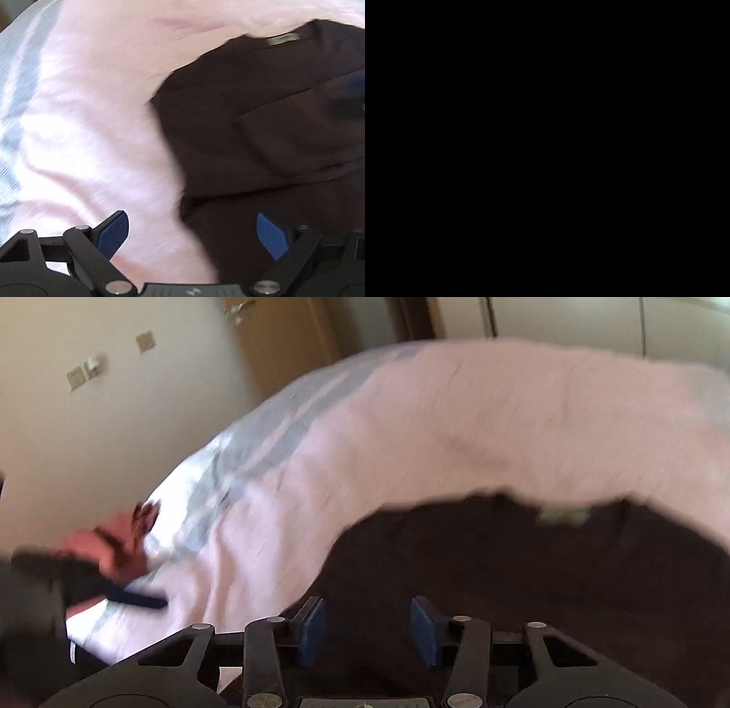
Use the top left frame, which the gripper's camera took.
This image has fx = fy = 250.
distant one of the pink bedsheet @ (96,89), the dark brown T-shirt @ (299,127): the pink bedsheet
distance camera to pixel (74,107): 42 cm
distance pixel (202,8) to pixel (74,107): 39 cm
